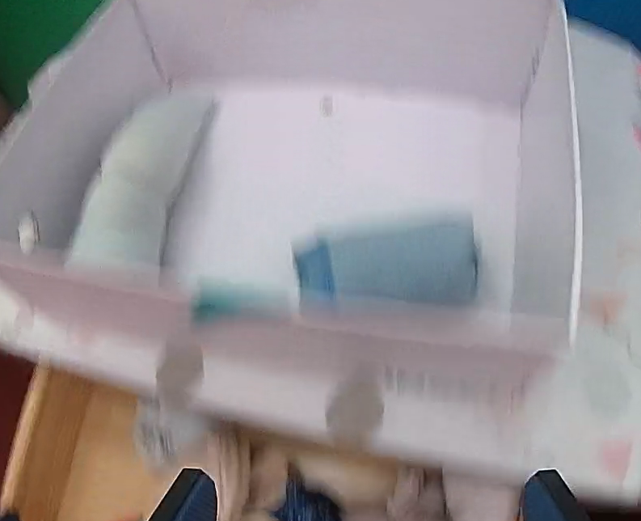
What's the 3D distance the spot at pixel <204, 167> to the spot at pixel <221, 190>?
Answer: around 2.8 cm
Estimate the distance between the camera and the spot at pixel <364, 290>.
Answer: around 22.7 cm
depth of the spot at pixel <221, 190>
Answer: around 33.7 cm
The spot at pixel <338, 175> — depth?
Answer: around 32.8 cm
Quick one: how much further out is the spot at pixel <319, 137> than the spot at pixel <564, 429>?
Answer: around 11.7 cm
